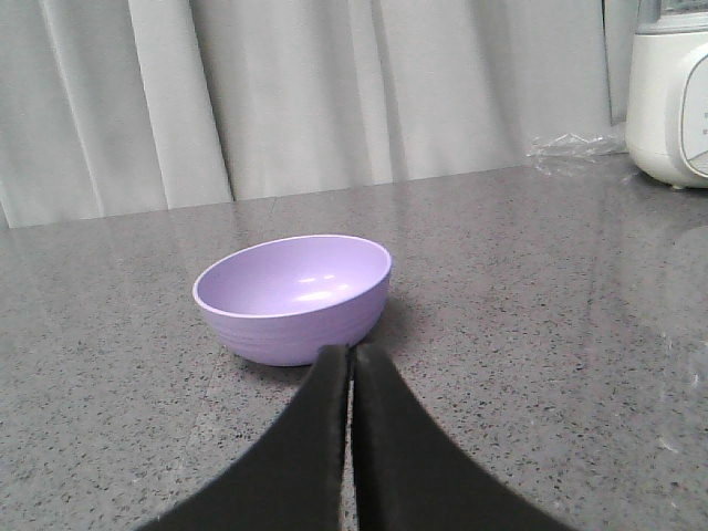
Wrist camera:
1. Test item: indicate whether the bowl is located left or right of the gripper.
I'd say left.
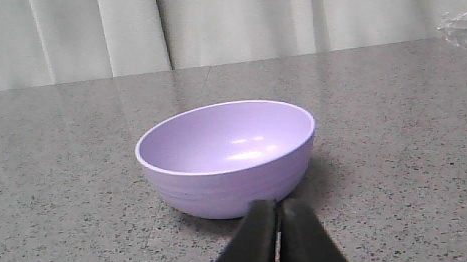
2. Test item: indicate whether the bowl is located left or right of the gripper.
I'd say left.
